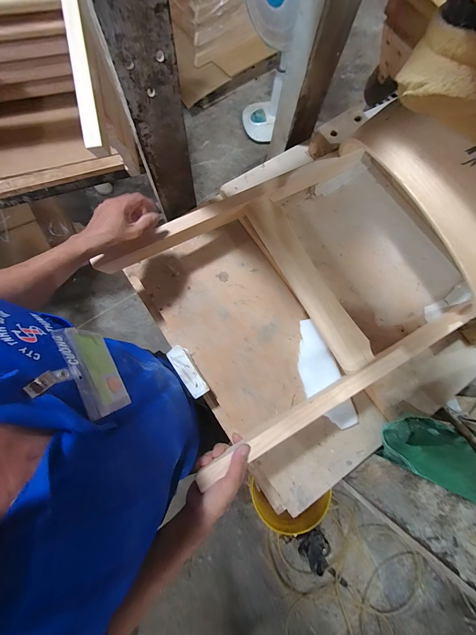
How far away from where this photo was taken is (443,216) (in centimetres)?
46.4

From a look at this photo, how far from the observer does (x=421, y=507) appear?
410mm

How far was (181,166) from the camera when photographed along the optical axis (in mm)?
587

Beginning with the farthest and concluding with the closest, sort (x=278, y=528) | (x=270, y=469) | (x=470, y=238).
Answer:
1. (x=278, y=528)
2. (x=270, y=469)
3. (x=470, y=238)

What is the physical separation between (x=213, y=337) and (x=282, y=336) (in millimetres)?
171

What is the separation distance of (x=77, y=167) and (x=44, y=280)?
574mm

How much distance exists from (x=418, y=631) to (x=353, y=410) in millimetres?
1522

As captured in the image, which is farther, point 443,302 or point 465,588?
point 443,302

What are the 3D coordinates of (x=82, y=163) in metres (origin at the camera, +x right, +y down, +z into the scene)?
(-0.478, -0.473, 0.796)

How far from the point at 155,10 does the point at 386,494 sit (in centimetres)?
83.5

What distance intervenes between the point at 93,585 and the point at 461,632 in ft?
6.26

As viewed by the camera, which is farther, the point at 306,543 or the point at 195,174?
the point at 195,174

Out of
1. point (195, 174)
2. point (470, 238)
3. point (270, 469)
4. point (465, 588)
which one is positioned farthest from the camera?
point (195, 174)

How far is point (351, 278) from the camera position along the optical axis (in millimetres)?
654

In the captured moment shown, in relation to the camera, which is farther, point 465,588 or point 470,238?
point 470,238

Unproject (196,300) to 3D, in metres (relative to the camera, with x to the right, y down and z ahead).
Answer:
(-0.105, -0.042, 0.656)

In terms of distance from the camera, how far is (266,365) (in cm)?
62.6

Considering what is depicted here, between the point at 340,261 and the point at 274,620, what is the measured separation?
1.65 m

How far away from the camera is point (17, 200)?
2.646ft

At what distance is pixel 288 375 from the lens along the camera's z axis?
24.46 inches

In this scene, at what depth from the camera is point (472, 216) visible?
0.44m

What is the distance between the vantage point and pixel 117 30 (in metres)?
0.34

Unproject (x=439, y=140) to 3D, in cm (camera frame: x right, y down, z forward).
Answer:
(34.7, -30.5, 44.6)
